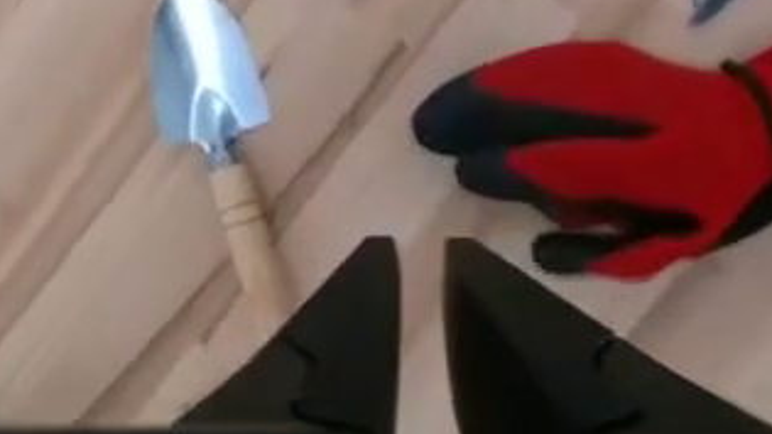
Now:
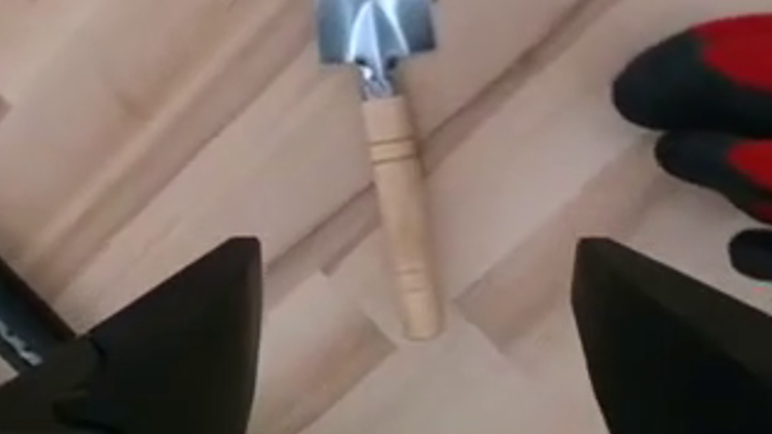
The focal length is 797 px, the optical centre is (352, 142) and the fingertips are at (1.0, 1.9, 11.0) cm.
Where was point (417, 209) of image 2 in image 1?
[270, 267]
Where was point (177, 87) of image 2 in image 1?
[48, 187]
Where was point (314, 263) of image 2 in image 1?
[192, 335]
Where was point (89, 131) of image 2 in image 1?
out of view
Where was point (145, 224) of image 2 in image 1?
[32, 322]
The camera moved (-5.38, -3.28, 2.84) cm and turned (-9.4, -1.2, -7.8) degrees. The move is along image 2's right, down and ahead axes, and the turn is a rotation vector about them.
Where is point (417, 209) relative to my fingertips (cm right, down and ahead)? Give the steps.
In image 1: (270, 267)
Lens distortion: small
Without the rotation = (270, 267) rotated by (9.4, 1.2, 7.8) degrees = (280, 125)
Parallax in x = 280 − 417 = -137 px
Pixels from centre = 280 − 352 = -72 px
Depth = (focal length × move right − pixels from centre × move ahead) ÷ parallax = (797 × (-5.38) − (-72) × 2.84) ÷ (-137) = (-4287.86 − (-204.48)) ÷ (-137) = -4083.38 ÷ (-137) = 29.8 cm
Right of the camera = (x − centre x) × depth ÷ focal length = (417 − 352) × 29.8 ÷ 797 = 2.4 cm
Down from the camera = (y − centre y) × depth ÷ focal length = (209 − 142) × 29.8 ÷ 797 = 2.5 cm
Offset = (right, down, depth) − fingertips = (2.4, 2.5, 29.8) − (1.0, 1.9, 11.0) = (1.4, 0.6, 18.8) cm
Between the fingers? no
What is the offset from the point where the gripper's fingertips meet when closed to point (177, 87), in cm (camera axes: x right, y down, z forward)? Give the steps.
In image 1: (48, 187)
Lens distortion: small
Without the rotation = (48, 187) rotated by (9.4, 1.2, 7.8) degrees = (70, 16)
Parallax in x = 70 − 177 = -107 px
Pixels from centre = 70 − 352 = -282 px
Depth = (focal length × move right − pixels from centre × move ahead) ÷ parallax = (797 × (-5.38) − (-282) × 2.84) ÷ (-107) = (-4287.86 − (-800.88)) ÷ (-107) = -3486.98 ÷ (-107) = 32.6 cm
Right of the camera = (x − centre x) × depth ÷ focal length = (177 − 352) × 32.6 ÷ 797 = -7.2 cm
Down from the camera = (y − centre y) × depth ÷ focal length = (87 − 142) × 32.6 ÷ 797 = -2.2 cm
Offset = (right, down, depth) − fingertips = (-7.2, -2.2, 32.6) − (1.0, 1.9, 11.0) = (-8.2, -4.1, 21.6) cm
Between the fingers? no
